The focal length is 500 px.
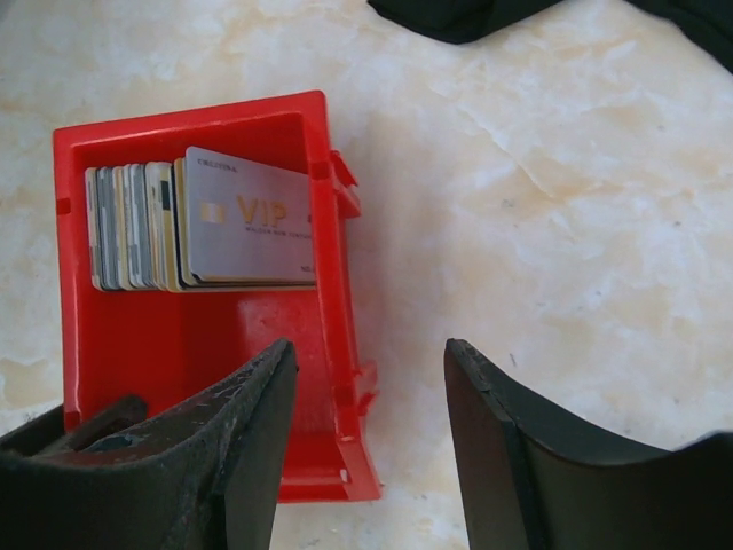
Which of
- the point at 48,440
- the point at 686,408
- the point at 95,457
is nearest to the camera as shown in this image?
the point at 95,457

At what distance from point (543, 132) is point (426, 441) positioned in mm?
177

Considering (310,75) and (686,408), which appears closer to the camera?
(686,408)

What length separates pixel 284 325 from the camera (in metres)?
0.27

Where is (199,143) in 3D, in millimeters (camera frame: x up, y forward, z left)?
(57, 217, 72)

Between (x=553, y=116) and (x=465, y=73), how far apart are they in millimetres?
54

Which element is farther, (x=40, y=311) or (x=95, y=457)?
(x=40, y=311)

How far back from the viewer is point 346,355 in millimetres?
191

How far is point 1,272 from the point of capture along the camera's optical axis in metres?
0.30

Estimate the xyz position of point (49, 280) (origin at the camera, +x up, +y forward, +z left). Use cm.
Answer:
(-0.3, 29.8, 18.7)

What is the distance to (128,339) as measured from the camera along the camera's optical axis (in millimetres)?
231

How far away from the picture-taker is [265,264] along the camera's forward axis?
0.23 meters

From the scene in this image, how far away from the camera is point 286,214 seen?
0.795 ft

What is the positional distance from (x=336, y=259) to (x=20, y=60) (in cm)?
26.8

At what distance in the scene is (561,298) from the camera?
25.6 centimetres

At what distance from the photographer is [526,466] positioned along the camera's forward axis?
0.07m

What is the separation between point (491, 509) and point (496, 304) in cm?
17.9

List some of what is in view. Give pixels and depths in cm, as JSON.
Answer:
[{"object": "red bin", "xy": [186, 345], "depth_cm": 27.0}, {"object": "credit cards", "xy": [244, 219], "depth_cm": 22.5}]
